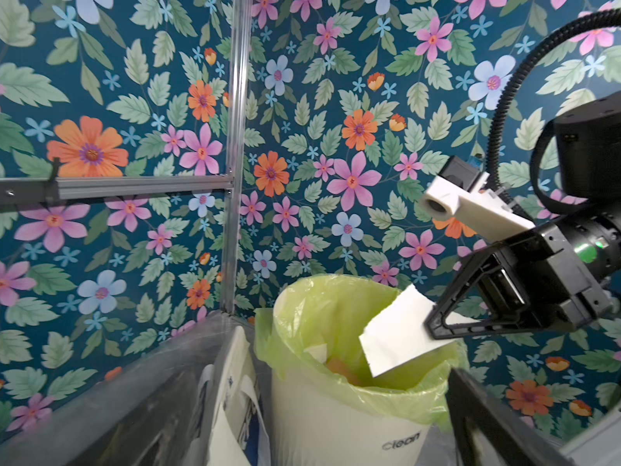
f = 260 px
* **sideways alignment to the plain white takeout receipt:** Right 6.1 centimetres.
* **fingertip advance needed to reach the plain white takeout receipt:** 9.8 centimetres.
